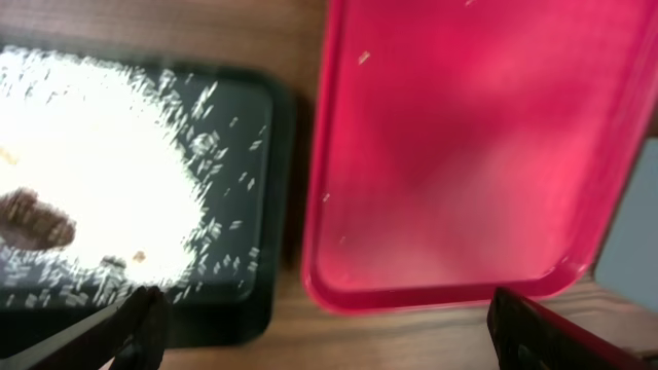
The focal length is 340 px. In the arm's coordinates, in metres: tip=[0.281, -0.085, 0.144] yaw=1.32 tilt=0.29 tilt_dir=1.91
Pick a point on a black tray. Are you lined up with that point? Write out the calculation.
Black tray: at (222, 315)
Going straight down, the gripper lands at: (278, 172)
Offset right in the picture ≈ -0.048 m
Offset up in the picture ≈ -0.112 m
Picture right, in the arm's axes = (cos(yaw), sin(yaw)) = (cos(1.32), sin(1.32)) = (0.248, 0.969)
Picture up, in the arm's axes = (-sin(yaw), cos(yaw)) = (-0.969, 0.248)
Move = offset right × picture right + offset up × picture up = -0.048 × (0.248, 0.969) + (-0.112) × (-0.969, 0.248) = (0.097, -0.074) m
New position = tip + move = (0.281, -0.085) + (0.097, -0.074) = (0.378, -0.159) m
Distance to move = √(0.097² + (-0.074)²) = 0.122 m
Lined up (within 0.02 m)? 0.122 ≥ 0.02, so no
